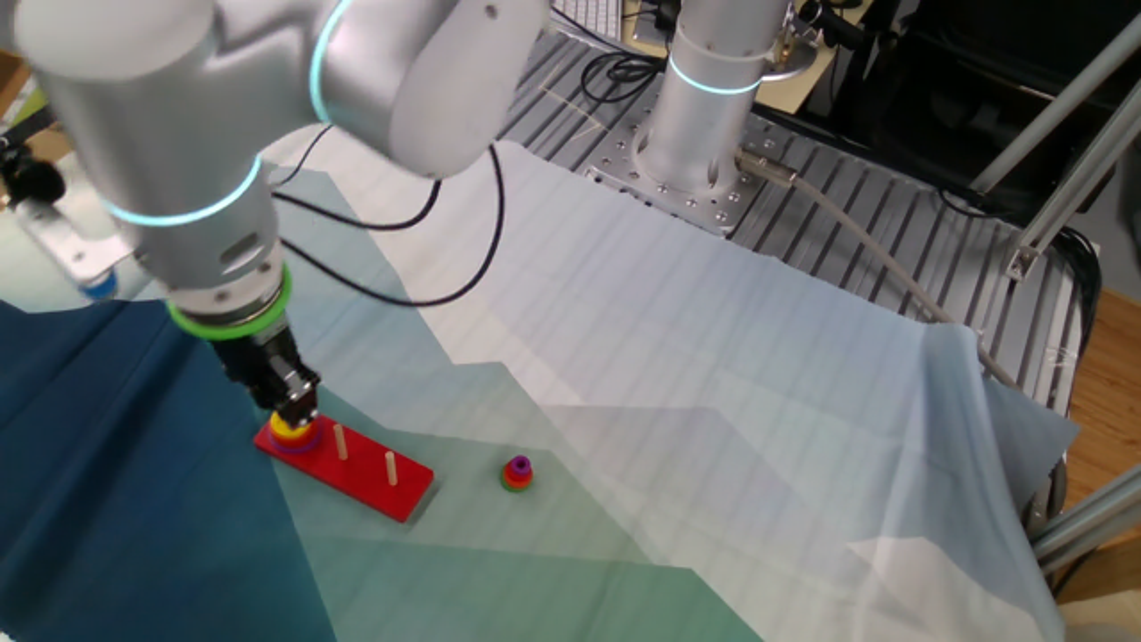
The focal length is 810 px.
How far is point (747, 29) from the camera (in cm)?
94.8
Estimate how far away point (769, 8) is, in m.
0.930
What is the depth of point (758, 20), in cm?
94.0
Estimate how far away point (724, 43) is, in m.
0.965
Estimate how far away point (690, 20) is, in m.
0.977
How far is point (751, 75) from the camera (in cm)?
100.9
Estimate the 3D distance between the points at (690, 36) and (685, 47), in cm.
1.8
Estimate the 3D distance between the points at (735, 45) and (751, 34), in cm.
2.2
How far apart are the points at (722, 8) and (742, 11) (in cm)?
2.3
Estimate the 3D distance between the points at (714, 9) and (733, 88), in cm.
10.7
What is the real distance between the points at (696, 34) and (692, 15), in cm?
2.3
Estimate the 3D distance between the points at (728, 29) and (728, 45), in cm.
2.1
